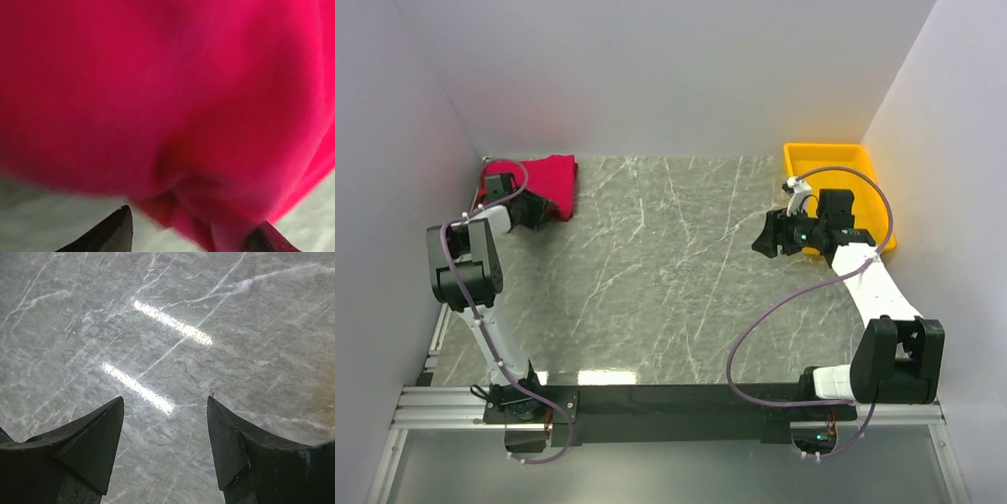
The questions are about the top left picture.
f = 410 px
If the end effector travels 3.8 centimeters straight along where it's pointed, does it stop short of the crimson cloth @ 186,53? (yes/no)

no

